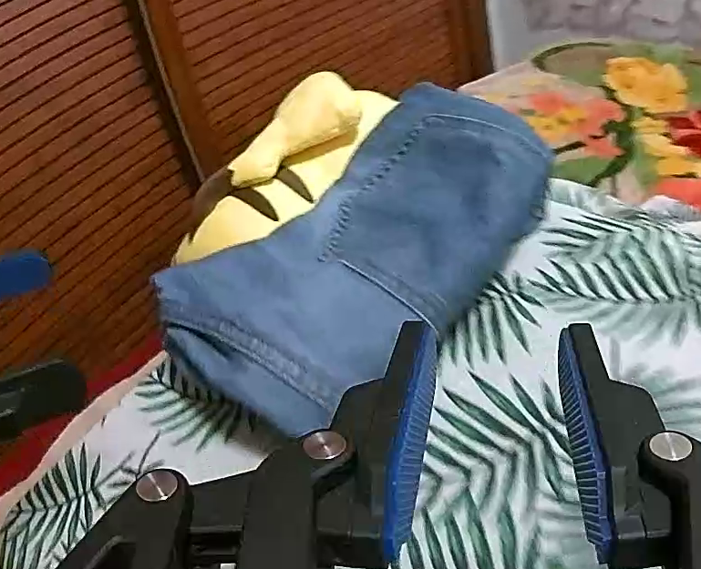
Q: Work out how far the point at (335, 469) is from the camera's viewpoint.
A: About 8.1 centimetres.
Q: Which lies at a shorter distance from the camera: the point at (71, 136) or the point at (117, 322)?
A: The point at (71, 136).
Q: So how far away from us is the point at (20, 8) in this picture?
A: About 56.1 centimetres.
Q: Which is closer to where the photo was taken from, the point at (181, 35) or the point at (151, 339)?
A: The point at (181, 35).
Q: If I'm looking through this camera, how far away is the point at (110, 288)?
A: About 77.6 centimetres.
